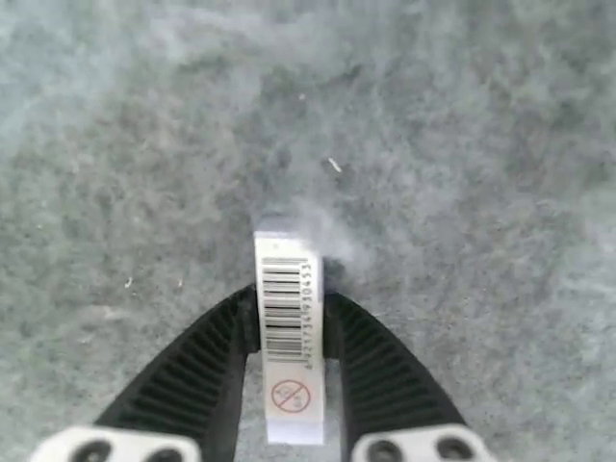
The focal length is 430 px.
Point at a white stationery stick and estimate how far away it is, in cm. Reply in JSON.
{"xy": [286, 332], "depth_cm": 11.7}
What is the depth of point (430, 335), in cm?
13.1
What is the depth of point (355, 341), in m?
0.107
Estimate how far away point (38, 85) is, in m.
0.107
